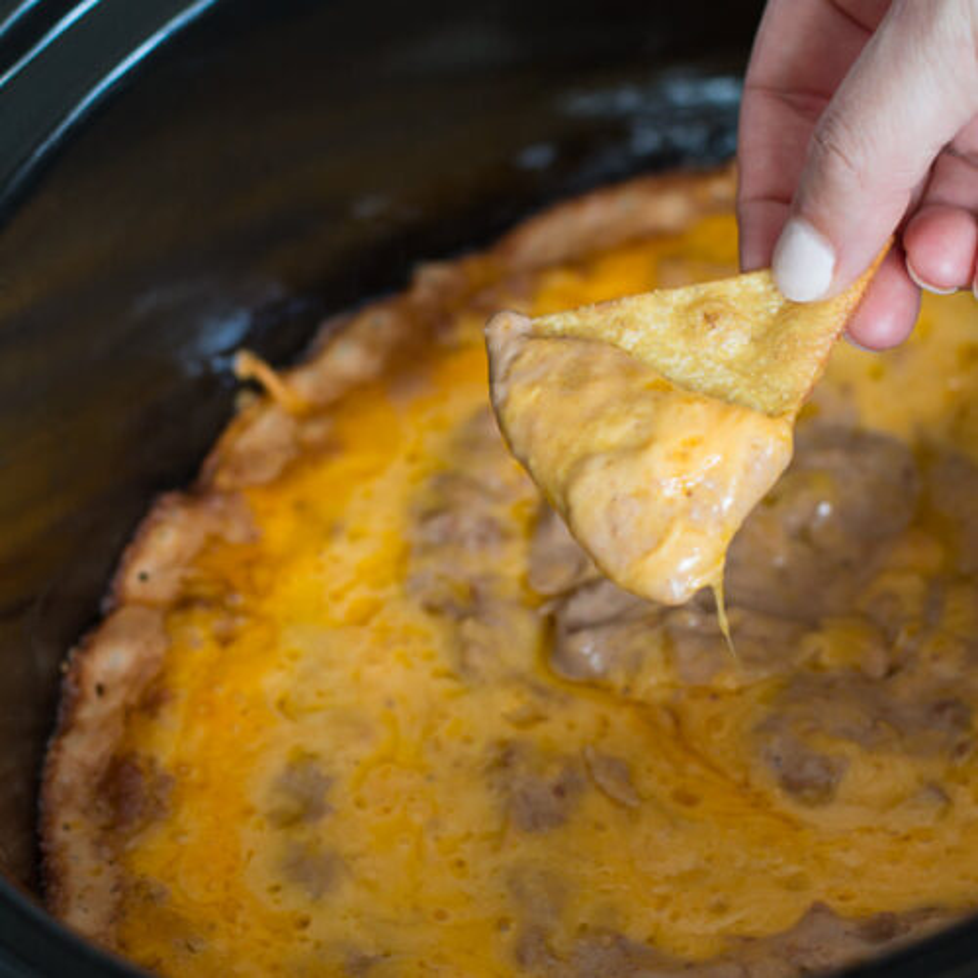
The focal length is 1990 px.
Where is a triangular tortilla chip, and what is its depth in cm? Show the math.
Position in the image: (660, 415)
Opposite edges: (546, 493), (871, 270)
Span in the image = √((871 - 546)² + (493 - 270)²) = 394 px
Real span ≈ 5.3 cm
Depth = focal length × real span / span in the image = 1990 × 5.3 / 394 = 26.8 cm
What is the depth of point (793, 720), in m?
0.30
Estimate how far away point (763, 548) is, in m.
0.32
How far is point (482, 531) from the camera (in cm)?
32.2
